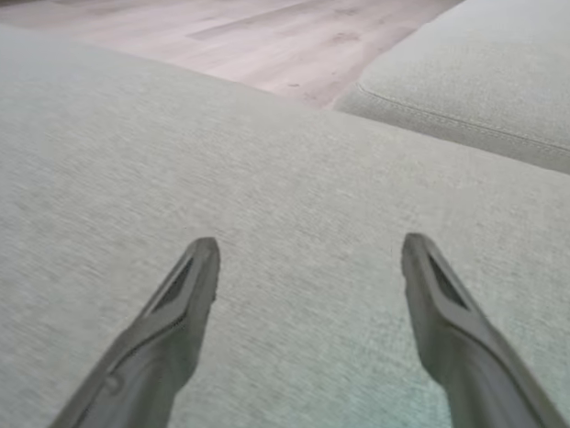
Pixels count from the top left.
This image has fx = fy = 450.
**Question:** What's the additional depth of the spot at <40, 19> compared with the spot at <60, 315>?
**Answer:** Approximately 159.5cm.

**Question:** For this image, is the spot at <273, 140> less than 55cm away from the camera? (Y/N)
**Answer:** Y.

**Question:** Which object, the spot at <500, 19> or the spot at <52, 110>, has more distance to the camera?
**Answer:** The spot at <500, 19>.

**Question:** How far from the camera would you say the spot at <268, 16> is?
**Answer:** Approximately 205.3cm.

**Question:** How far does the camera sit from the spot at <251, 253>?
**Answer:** Approximately 17.3cm.

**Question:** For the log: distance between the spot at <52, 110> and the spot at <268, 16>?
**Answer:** Approximately 196.9cm.

